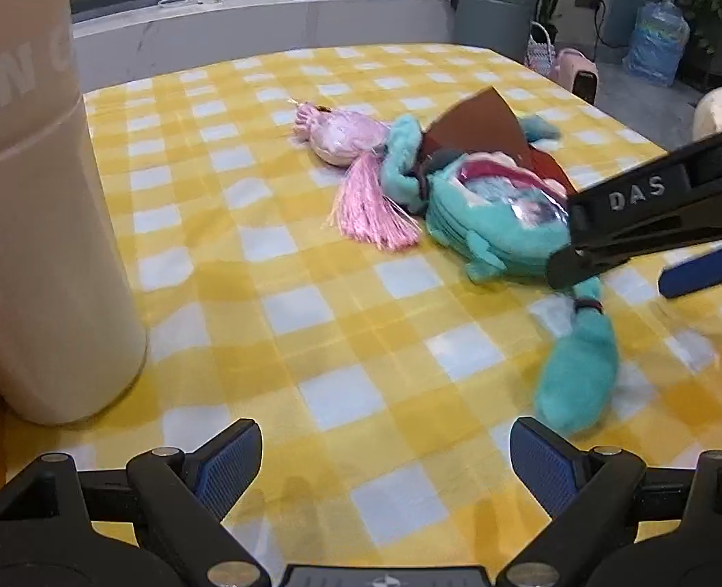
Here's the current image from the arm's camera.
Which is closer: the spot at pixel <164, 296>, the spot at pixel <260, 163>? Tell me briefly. the spot at pixel <164, 296>
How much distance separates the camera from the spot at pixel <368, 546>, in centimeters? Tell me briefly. 14.8 cm.
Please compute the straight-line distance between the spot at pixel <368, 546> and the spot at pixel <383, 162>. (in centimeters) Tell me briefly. About 21.2 cm apart.
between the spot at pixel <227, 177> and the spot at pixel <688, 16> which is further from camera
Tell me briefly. My answer is the spot at pixel <688, 16>.
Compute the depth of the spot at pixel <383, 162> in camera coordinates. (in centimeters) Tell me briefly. That's 29.0 cm.
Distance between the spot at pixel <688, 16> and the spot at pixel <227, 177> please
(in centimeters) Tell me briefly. Straight line: 268.9 cm.
